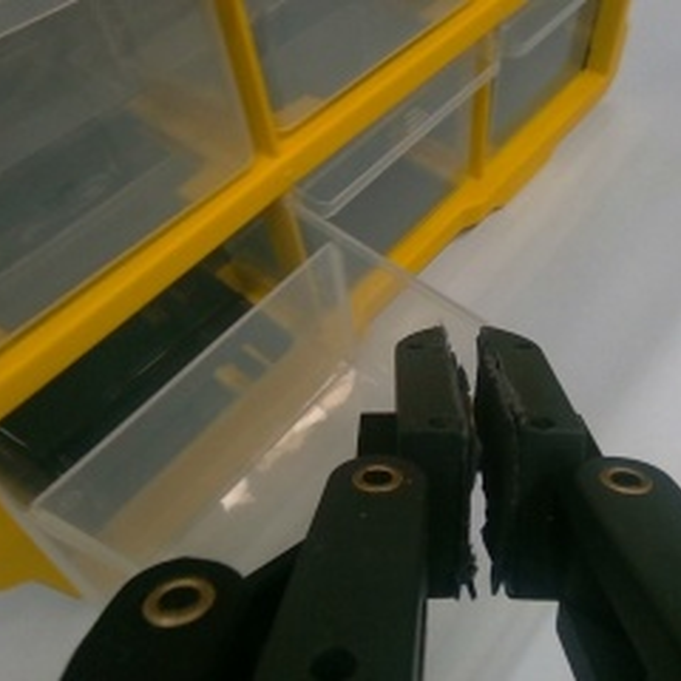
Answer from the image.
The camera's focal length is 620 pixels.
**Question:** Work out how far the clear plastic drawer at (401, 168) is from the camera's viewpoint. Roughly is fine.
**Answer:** 10 in

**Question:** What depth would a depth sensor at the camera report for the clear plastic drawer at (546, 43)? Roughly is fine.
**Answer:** 12 in

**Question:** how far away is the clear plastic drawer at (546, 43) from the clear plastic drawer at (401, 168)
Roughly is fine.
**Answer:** 5 in

